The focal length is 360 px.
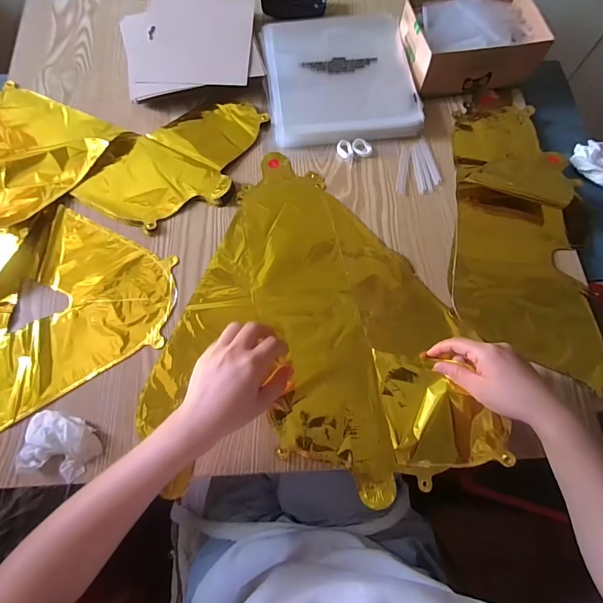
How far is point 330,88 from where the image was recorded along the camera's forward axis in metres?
0.542

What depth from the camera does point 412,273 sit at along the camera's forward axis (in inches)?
18.32

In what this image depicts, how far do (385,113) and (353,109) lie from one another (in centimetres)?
4.7

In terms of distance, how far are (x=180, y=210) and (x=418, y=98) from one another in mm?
382

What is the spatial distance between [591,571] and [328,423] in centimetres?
29.1

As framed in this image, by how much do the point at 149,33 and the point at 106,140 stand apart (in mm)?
199

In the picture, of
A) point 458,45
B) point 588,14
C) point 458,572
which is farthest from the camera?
point 588,14

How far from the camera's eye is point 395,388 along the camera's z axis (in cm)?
41.6

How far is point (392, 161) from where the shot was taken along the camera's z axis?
0.527m

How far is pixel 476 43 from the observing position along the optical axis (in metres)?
0.520

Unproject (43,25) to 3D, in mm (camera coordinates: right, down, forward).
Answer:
(-431, -462, 606)

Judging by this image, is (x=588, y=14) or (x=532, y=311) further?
(x=588, y=14)

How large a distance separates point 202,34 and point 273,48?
0.379 feet

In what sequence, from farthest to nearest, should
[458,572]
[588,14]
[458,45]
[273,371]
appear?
[588,14], [458,572], [458,45], [273,371]

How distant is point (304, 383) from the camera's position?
0.419 metres

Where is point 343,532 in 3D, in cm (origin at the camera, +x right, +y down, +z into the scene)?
(5.3, 28.8, 45.1)

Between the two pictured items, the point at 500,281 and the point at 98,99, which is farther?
the point at 98,99

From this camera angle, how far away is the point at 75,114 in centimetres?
54.8

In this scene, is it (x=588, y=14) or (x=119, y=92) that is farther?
(x=588, y=14)

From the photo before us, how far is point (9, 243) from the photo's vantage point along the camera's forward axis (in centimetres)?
46.8

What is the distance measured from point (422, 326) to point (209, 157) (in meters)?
0.376

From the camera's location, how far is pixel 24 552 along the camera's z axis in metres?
0.298

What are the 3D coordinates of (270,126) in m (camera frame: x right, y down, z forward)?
(-0.047, -0.262, 0.541)
